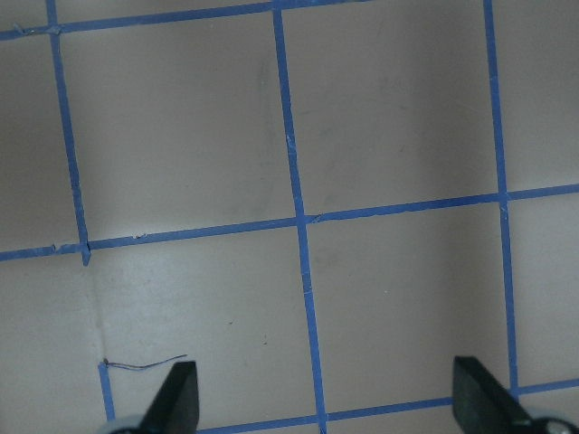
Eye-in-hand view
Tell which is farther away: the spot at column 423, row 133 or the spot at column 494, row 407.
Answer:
the spot at column 423, row 133
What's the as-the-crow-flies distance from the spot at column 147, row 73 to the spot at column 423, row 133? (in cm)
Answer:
31.7 cm
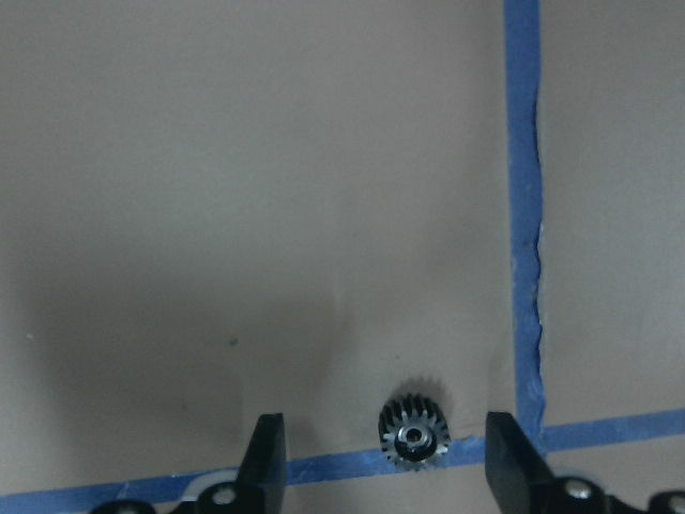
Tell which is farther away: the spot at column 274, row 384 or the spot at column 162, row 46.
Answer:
the spot at column 274, row 384
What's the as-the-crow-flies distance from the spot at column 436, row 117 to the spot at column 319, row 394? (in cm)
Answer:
9.3 cm
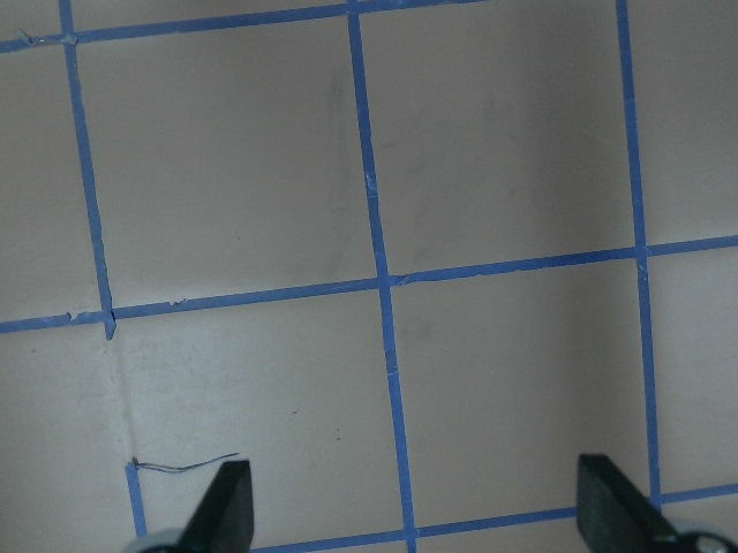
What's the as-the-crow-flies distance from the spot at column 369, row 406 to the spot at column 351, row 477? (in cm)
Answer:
7.0 cm
